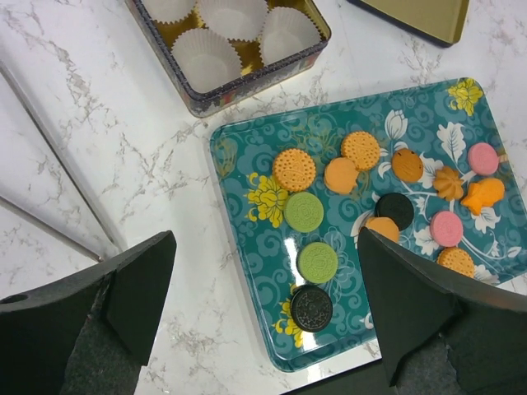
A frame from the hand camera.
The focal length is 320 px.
Q1. For the round orange cookie at (293, 166) and the patterned round cookie at (454, 258), which is farther from the gripper's fingertips?
A1. The patterned round cookie

Q2. Which lateral side of the teal tray at (436, 119), as seen in the photo, are the fingertips on?
A2. Left

Q3. can you tell me if the patterned round cookie at (454, 258) is down or up from the teal tray at (436, 119) in the picture?
A3. Down

Q4. Determine whether a 6 inches forward translation of the gripper moves the fingertips beyond the point level with the teal tray at (436, 119).
A4. No

